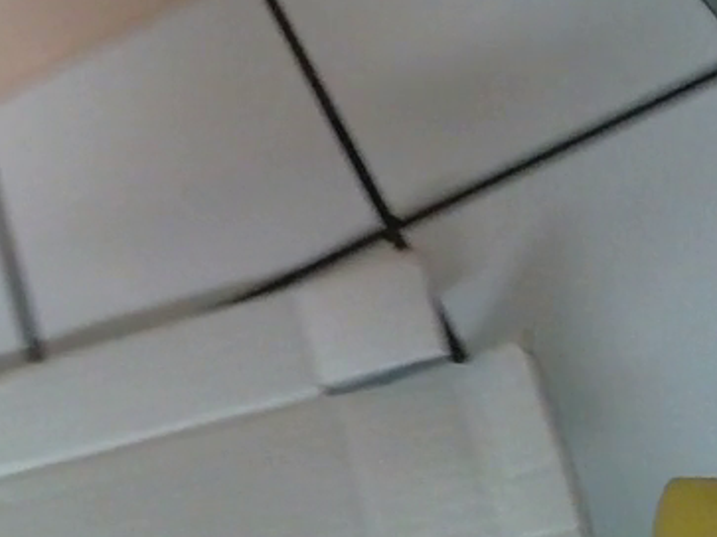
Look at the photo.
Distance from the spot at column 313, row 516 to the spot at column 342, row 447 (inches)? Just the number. 0.7
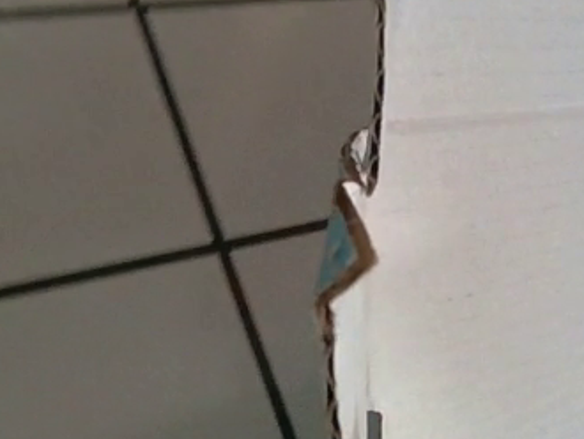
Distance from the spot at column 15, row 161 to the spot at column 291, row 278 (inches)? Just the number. 3.6
